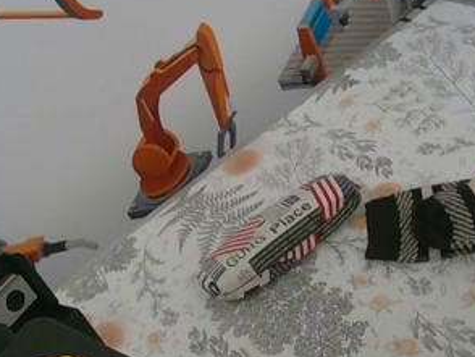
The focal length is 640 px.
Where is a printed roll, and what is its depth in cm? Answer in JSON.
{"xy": [280, 236], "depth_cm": 54.0}
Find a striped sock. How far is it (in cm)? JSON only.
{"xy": [474, 215], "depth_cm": 50.6}
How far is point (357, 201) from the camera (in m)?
0.565
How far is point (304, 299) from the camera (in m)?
0.529
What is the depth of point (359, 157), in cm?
62.7
